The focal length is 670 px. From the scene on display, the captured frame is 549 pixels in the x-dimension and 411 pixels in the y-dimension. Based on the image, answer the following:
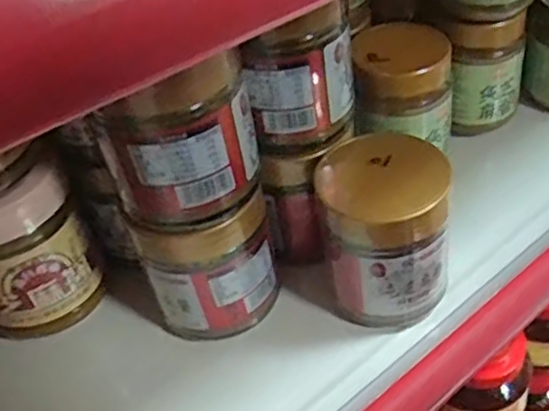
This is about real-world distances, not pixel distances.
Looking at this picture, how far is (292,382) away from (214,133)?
17.0 cm

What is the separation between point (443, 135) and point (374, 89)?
68 millimetres

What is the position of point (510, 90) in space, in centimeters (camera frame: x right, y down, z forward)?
(18.5, -9.1, 50.8)

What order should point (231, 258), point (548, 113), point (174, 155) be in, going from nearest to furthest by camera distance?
point (174, 155) < point (231, 258) < point (548, 113)

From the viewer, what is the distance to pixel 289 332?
42.7cm

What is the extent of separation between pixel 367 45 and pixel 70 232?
22.4 cm

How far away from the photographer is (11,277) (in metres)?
0.407

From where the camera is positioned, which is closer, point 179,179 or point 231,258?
point 179,179

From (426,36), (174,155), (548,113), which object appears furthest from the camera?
(548,113)

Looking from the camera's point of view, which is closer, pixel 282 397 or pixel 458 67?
pixel 282 397

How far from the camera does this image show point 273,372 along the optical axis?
1.365 feet

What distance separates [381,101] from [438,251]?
123mm

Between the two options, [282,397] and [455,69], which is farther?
[455,69]

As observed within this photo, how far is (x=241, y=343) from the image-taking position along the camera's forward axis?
0.430 m

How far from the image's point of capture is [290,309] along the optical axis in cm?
43.7

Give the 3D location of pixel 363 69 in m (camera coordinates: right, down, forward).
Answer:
(0.060, -0.092, 0.449)

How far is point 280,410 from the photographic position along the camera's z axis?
1.335ft

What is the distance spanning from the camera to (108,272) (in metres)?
0.468

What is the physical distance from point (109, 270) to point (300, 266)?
12.6 cm

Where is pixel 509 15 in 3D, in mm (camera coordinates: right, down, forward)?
(170, -138, 470)

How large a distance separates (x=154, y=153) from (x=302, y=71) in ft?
0.298

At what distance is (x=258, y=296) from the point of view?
41.1 centimetres

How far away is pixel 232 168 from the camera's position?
1.136ft
